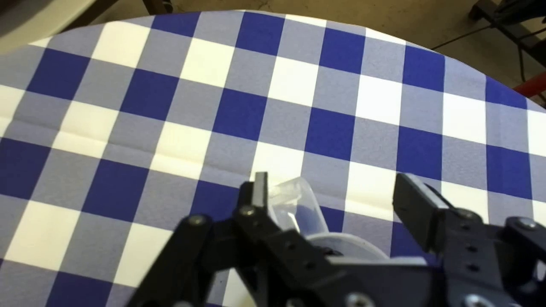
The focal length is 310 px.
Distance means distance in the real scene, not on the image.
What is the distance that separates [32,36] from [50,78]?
18.39 inches

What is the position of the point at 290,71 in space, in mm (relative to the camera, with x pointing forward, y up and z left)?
(294, 77, -17)

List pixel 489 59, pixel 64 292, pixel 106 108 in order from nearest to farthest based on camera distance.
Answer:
pixel 64 292 → pixel 106 108 → pixel 489 59

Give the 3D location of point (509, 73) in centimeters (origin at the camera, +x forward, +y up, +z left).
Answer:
(121.0, 30.9, -91.4)

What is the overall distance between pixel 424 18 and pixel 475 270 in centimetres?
145.7

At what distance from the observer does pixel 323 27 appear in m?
0.312

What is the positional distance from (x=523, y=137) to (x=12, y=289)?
43.7 centimetres

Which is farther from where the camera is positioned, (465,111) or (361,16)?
(361,16)

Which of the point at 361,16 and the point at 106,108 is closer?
the point at 106,108

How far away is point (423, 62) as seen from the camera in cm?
30.6

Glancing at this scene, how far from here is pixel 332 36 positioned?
309mm

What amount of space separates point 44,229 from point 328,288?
249mm

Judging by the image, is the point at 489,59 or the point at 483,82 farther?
the point at 489,59

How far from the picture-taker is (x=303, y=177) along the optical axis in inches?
10.37

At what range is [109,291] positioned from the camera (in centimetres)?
22.8

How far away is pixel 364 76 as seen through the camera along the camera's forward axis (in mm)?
298

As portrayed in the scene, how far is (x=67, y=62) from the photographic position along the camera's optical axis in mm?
283

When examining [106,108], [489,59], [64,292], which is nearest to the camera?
[64,292]

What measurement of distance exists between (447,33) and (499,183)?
1.231 metres

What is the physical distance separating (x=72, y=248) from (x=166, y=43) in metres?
0.192

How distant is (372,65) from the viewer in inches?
11.88

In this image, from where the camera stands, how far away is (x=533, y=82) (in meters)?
0.421

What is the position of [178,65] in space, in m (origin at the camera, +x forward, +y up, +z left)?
(0.289, 0.082, 0.087)
